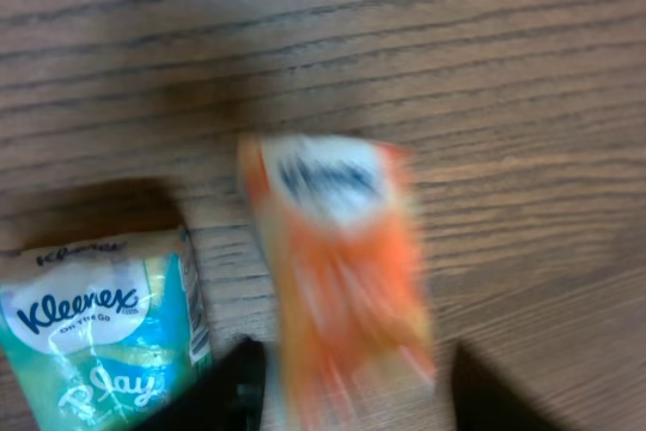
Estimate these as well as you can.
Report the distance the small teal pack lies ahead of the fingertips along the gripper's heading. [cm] 1.8
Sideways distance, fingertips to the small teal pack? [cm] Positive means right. -7.6
